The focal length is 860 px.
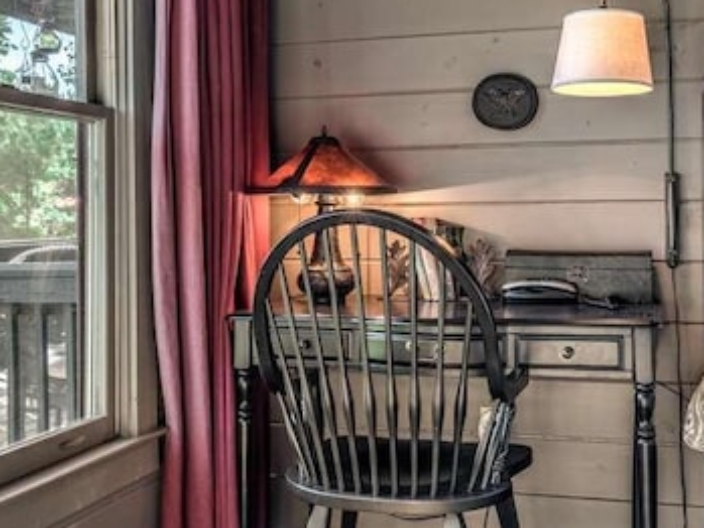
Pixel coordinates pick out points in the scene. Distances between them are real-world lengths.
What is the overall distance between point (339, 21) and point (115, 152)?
91 centimetres

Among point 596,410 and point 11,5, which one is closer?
point 11,5

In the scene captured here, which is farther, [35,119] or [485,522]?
[485,522]

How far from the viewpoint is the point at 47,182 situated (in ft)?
6.64

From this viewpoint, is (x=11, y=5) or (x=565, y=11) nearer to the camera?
(x=11, y=5)

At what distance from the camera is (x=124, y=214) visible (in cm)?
217

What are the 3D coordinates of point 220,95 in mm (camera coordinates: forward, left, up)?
(2386, 349, 455)

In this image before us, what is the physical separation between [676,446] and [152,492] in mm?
1452

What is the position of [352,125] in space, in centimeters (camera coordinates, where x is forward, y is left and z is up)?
(272, 0, 43)

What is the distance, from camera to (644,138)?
2413 millimetres

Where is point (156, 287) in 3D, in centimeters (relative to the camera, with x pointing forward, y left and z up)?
(219, 48, -6)

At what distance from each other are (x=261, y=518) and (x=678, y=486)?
122 centimetres

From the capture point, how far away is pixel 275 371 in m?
1.88

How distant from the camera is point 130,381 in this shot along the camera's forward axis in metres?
2.19

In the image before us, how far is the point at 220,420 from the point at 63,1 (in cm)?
110

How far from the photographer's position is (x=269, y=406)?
9.06 ft

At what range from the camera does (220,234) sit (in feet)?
7.75

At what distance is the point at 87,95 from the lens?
214 centimetres

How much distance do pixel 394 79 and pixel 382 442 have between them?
3.77ft

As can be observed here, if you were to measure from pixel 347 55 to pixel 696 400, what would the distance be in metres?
1.47

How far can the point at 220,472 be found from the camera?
2.31 meters
